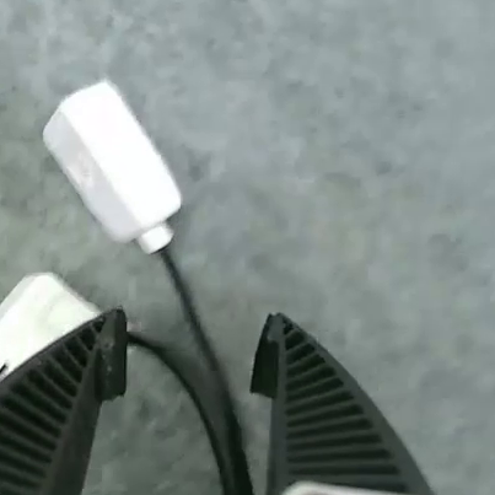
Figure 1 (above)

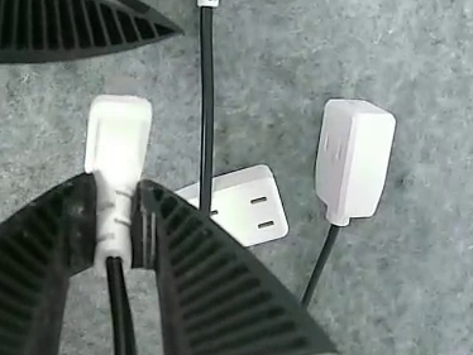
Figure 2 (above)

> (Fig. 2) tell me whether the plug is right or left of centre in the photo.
right
